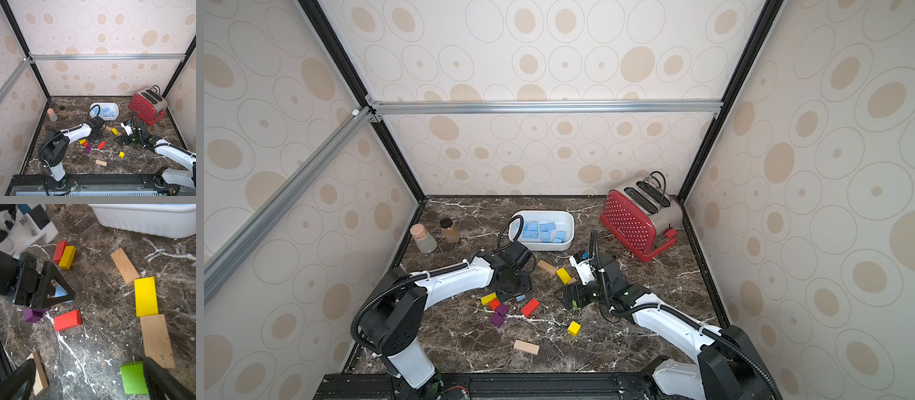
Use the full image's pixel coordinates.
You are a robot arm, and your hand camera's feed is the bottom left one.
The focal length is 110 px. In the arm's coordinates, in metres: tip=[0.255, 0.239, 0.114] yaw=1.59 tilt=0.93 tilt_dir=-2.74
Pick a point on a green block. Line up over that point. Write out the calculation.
Green block: pixel (133, 377)
Going straight down, the gripper lands at: (117, 356)
Error right in the image ≈ 0.026 m
Error up in the image ≈ -0.020 m
Image right, in the arm's axes = (cos(yaw), sin(yaw)) = (cos(1.59), sin(1.59)) = (-0.019, 1.000)
Image up, in the arm's axes = (-sin(yaw), cos(yaw)) = (-1.000, -0.019)
Move = error right × image right + error up × image up = 0.026 × (-0.019, 1.000) + (-0.020) × (-1.000, -0.019) = (0.020, 0.026) m
Goal = tip + move = (0.255, 0.239) + (0.020, 0.026) = (0.275, 0.265) m
Distance to move = √(0.020² + 0.026²) = 0.033 m
Lined up already (within 0.02 m)? 0.033 ≥ 0.02, so no
